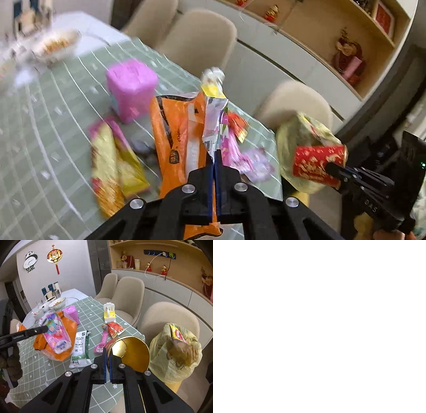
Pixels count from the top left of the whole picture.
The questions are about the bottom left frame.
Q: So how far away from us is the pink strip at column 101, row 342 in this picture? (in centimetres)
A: 30.5 cm.
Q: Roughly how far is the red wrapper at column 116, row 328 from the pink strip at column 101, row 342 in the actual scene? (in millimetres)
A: 87 mm.
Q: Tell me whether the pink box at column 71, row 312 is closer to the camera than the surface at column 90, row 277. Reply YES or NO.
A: YES.
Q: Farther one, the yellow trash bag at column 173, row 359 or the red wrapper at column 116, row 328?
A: The red wrapper.
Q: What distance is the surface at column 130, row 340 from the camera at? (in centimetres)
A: 14.6 cm.
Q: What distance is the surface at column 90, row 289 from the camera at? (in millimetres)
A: 2015 mm.
